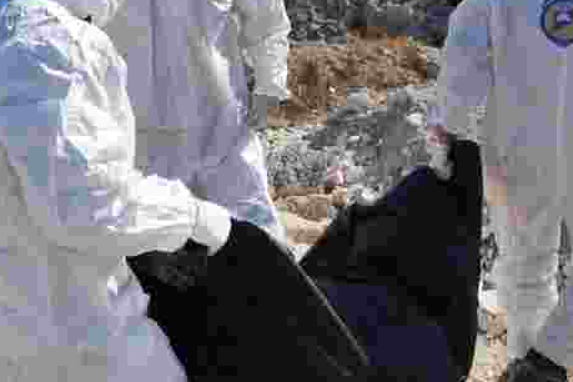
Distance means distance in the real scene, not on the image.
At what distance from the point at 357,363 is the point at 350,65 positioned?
6.70m

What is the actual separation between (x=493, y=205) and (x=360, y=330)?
1103mm

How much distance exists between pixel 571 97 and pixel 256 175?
1.10 meters

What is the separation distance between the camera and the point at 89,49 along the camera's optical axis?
73.2 inches

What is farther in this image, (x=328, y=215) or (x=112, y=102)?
(x=328, y=215)

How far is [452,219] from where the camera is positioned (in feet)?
9.25

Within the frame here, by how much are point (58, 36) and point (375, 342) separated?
118 centimetres

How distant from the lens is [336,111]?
707cm

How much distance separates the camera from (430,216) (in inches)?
112

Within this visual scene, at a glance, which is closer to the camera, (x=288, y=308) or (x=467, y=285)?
(x=288, y=308)

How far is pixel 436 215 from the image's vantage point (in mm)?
2833

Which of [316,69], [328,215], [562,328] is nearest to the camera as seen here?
[562,328]

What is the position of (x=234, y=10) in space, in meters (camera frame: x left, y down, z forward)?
(0.19, -0.65, 3.24)

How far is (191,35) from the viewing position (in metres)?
3.01

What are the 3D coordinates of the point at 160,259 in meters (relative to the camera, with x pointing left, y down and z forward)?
(0.29, 0.15, 2.09)

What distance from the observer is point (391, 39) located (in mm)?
9883

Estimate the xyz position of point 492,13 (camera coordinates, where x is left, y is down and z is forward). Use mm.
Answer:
(-703, -607, 3078)

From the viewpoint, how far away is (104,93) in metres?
1.88

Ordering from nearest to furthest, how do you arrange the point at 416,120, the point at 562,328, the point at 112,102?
1. the point at 112,102
2. the point at 562,328
3. the point at 416,120

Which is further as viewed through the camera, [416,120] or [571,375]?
[416,120]

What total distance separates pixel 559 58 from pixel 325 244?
3.27 ft

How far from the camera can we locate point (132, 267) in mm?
2211

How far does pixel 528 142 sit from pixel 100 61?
1.73m
